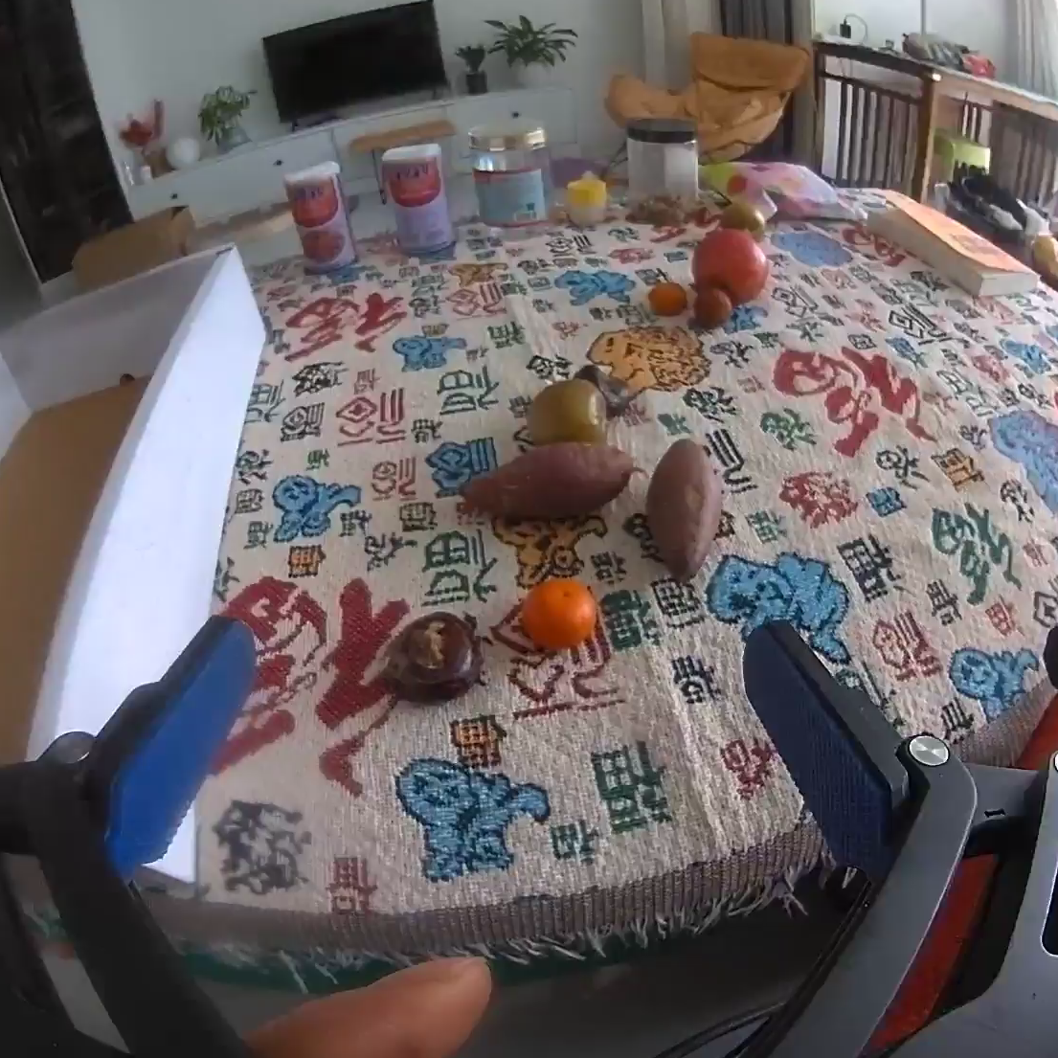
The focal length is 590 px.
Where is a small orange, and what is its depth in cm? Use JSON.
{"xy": [558, 617], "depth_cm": 25.2}
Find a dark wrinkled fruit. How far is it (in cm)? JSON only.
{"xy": [436, 656], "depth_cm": 24.3}
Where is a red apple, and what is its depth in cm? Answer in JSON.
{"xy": [729, 258], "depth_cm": 44.4}
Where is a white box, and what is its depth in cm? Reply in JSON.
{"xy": [186, 323], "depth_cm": 35.9}
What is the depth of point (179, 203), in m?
2.550
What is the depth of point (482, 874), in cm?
18.7
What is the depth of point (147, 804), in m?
0.062
